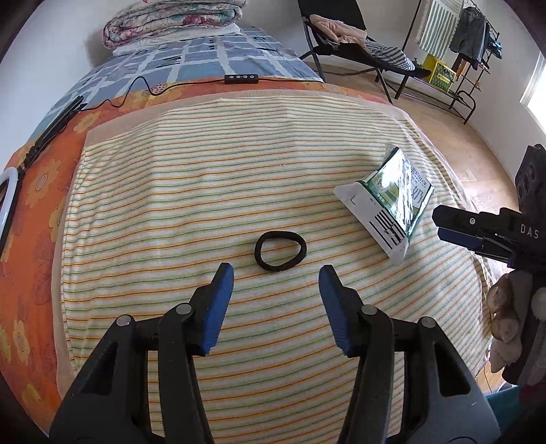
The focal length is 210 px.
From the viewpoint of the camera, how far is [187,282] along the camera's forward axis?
0.148 metres

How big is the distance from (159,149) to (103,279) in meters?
0.152

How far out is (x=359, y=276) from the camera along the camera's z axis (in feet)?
0.560

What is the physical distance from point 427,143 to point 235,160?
0.423m

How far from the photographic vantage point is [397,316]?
6.04 inches

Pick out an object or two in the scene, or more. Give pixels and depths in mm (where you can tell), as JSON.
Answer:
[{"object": "controller", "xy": [240, 79], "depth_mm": 348}, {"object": "folded quilt", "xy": [170, 20]}, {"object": "blue checked cover", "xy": [204, 57], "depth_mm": 507}, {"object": "black hair tie", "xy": [280, 251]}, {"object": "orange floral sheet", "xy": [37, 178]}, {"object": "chair", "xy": [358, 44], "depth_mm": 574}]

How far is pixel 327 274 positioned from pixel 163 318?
3.05 inches

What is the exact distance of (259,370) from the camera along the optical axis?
0.122 meters

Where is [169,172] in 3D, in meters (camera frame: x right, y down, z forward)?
(-0.108, -0.045, 0.195)

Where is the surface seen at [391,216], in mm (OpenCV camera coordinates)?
(110, 0, 176)

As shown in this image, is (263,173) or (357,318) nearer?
(357,318)

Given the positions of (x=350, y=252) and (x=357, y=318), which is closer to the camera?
(x=357, y=318)

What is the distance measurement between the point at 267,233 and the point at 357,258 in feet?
0.281

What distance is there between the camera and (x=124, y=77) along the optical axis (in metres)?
0.425

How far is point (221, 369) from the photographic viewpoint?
11.8cm

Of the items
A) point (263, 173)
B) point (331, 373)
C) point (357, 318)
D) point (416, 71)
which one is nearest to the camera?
point (357, 318)

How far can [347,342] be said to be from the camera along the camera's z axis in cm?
6.1

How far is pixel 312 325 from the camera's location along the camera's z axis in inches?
5.69
